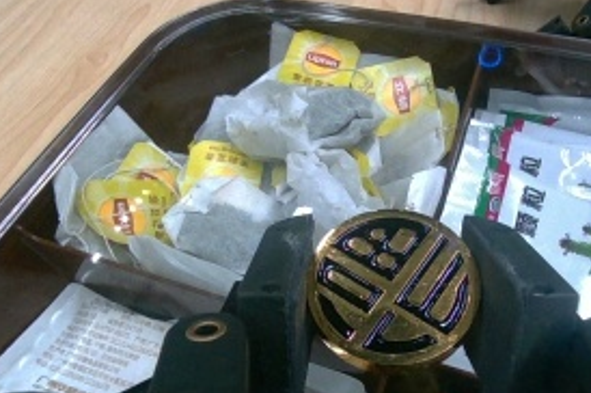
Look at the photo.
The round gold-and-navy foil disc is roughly 2.8 cm across.
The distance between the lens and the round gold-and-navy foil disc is 7.8 cm.
